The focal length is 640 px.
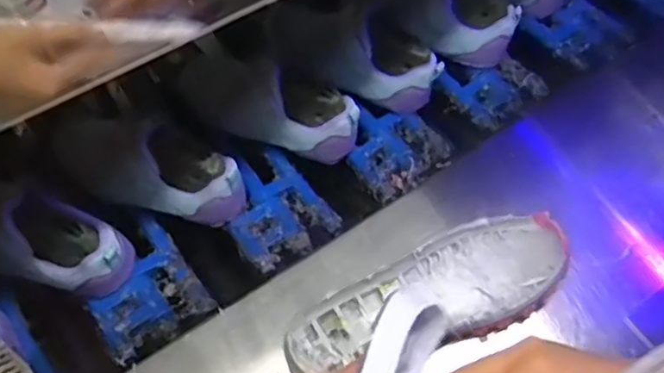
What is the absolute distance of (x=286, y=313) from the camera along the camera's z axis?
0.529m

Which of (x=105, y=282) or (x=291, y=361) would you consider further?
(x=105, y=282)

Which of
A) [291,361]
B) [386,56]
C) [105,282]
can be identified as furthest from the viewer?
[386,56]

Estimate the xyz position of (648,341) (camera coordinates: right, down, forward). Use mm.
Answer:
(257, 126, 518)

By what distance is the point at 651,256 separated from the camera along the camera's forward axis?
71.3 centimetres

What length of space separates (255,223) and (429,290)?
0.184m

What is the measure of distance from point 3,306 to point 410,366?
0.360 meters

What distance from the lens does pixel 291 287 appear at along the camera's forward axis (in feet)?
1.769

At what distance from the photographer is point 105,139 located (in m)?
0.644

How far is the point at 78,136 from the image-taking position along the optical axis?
647mm

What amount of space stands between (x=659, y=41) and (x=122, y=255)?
2.001 feet

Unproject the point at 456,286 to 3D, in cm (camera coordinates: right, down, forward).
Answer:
(10.3, 8.3, 53.0)

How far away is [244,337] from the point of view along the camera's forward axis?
519 millimetres

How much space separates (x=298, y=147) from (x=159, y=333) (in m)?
0.217

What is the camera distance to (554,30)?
2.477ft

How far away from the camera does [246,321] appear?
525 millimetres

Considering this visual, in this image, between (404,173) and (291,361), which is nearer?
(291,361)

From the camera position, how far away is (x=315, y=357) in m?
0.484

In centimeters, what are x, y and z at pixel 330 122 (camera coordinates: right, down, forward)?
(-0.1, -6.1, 61.0)

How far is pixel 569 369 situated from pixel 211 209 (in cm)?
37.0

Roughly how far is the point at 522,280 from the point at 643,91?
29.2 cm

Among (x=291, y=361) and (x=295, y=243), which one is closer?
(x=291, y=361)

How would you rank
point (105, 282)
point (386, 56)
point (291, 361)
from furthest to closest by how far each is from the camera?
1. point (386, 56)
2. point (105, 282)
3. point (291, 361)
